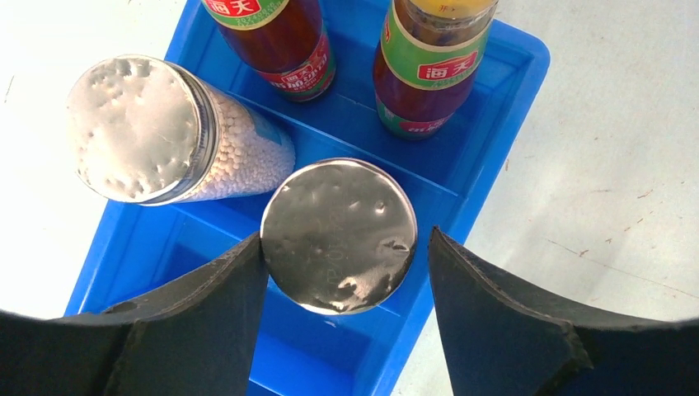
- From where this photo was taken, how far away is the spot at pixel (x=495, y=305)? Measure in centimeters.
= 8.0
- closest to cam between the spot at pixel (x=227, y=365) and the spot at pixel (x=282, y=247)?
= spot at pixel (x=227, y=365)
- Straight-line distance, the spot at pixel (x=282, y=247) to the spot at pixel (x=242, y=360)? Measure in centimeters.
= 3.9
